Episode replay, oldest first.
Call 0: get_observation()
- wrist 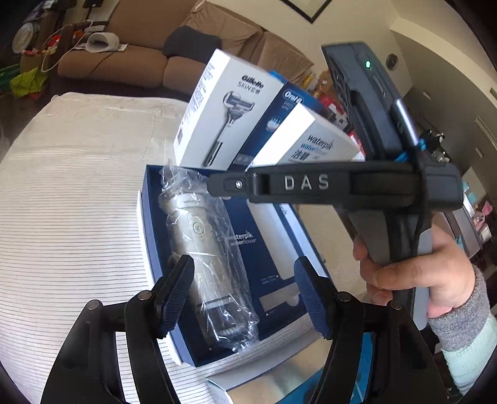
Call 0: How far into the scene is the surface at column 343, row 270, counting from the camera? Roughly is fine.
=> Close to 39 centimetres.
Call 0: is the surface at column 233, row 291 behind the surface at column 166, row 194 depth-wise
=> No
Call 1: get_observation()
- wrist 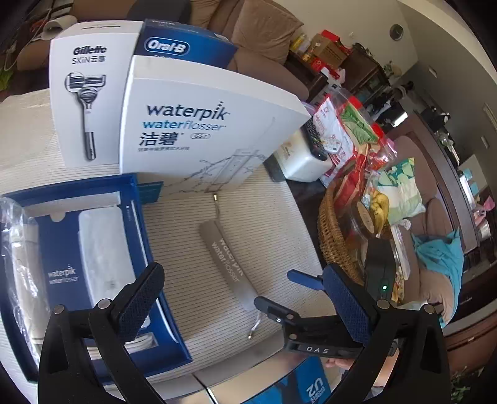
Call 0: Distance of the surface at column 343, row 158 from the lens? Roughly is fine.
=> Roughly 34 centimetres from the viewpoint.
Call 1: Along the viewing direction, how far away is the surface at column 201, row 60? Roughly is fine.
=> Approximately 17 centimetres.
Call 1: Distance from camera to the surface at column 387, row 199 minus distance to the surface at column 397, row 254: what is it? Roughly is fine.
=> It's 10 centimetres deeper.
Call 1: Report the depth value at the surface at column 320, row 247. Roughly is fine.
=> It's 41 centimetres away.
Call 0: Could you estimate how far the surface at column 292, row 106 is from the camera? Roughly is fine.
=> It's about 29 centimetres away.
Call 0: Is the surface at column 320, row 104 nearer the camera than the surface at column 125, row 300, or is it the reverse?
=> I'd say the surface at column 125, row 300.
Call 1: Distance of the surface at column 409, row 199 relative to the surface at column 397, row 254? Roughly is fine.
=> About 118 centimetres, straight-line.
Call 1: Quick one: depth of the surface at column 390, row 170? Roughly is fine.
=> The depth is 124 centimetres.
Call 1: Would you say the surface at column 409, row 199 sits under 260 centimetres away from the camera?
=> Yes
